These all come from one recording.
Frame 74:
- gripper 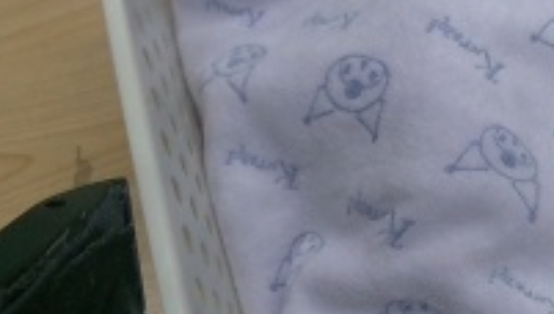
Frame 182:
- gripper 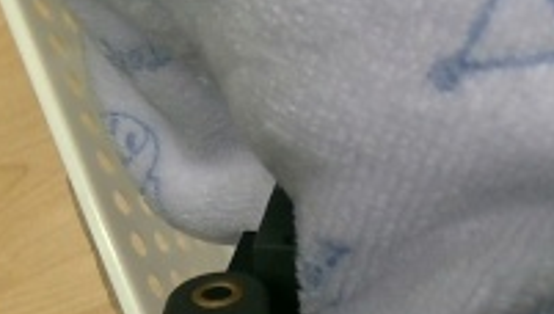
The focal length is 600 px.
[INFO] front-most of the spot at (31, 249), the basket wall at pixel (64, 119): basket wall at pixel (64, 119)
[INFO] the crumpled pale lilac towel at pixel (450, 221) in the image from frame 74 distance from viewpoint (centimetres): 15.6
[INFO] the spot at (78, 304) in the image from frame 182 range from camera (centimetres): 28.2
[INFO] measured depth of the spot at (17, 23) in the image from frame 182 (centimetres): 21.0
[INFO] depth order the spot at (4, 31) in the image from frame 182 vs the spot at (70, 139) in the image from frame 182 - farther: spot at (4, 31) in the image from frame 182
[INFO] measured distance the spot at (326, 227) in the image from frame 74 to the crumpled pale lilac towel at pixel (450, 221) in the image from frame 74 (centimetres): 4.5
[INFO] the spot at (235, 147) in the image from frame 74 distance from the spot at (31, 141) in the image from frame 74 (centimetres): 10.3
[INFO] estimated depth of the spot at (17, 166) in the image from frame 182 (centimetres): 29.9
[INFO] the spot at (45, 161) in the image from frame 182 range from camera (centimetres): 29.5
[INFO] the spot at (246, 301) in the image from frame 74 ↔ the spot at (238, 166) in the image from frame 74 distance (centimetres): 4.5
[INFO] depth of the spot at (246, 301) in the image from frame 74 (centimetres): 19.6
